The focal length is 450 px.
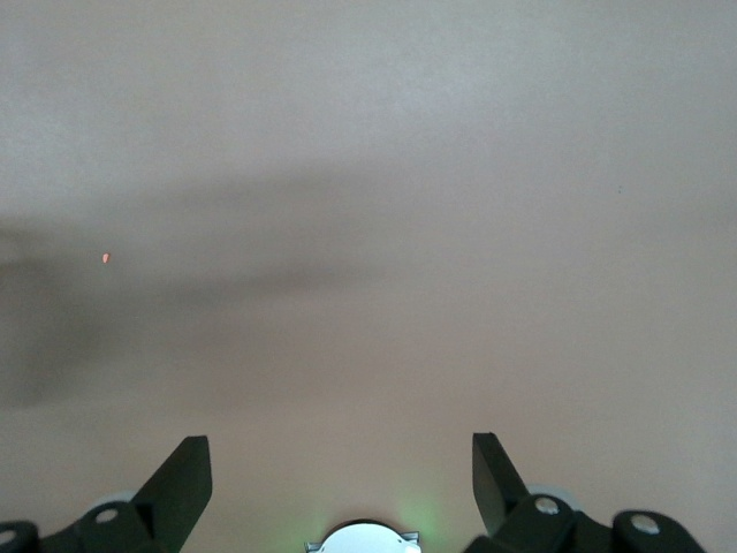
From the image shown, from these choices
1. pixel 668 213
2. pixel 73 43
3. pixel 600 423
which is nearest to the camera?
pixel 73 43

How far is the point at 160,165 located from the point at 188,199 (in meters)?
0.05

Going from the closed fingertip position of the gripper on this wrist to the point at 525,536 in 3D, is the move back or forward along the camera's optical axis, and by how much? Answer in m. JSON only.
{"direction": "back", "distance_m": 0.070}

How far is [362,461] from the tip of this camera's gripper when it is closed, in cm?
55.8

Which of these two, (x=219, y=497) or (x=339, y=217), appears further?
(x=219, y=497)

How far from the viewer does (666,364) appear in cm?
63.8

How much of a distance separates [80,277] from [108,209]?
0.337 ft

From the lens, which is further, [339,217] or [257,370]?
[257,370]

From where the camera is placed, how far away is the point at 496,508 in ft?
0.39

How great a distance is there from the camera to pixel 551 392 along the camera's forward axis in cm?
64.7

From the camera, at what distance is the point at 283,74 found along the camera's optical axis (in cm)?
50.1

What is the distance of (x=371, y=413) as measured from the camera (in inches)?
25.53

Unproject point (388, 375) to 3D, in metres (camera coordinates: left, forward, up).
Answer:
(-0.024, 0.629, -0.136)

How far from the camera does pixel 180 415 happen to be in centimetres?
64.1

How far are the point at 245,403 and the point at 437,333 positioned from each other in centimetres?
29.0

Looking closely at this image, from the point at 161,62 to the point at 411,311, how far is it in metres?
0.42

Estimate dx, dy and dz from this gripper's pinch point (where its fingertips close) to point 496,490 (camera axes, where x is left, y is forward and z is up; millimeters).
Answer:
(-44, -46, 3)

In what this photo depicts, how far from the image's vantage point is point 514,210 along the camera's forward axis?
559 mm

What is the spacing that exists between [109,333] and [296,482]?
13.76 inches

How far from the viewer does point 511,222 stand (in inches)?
22.21

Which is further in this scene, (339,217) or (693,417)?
(693,417)

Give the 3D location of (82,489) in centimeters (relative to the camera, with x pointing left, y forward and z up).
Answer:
(44.4, 67.8, -32.4)

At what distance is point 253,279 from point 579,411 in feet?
1.67

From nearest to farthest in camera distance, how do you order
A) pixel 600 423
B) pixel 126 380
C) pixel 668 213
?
1. pixel 668 213
2. pixel 126 380
3. pixel 600 423

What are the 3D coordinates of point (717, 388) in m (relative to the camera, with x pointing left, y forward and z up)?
(-0.513, 0.653, -0.164)

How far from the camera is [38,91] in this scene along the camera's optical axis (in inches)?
19.67

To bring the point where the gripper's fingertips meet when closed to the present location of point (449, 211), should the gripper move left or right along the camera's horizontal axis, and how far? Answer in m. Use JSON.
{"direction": "right", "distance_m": 0.109}
